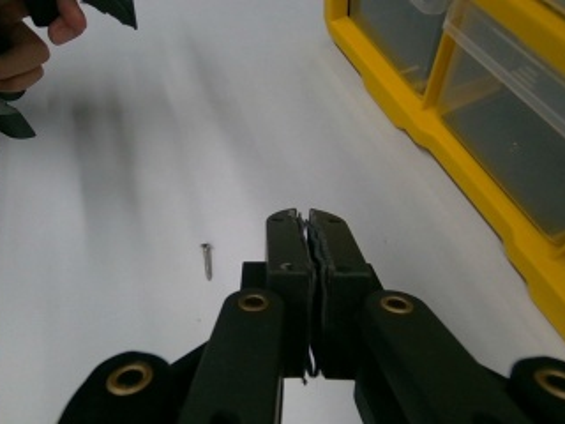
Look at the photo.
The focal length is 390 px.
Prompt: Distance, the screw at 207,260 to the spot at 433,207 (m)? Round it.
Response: 0.15 m.

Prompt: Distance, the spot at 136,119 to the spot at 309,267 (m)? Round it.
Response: 0.30 m.

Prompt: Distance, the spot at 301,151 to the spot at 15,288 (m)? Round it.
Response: 0.23 m.

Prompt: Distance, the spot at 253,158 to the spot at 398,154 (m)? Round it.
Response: 0.11 m.

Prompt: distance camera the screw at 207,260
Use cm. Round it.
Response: 25 cm.

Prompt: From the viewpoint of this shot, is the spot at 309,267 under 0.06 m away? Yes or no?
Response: No.

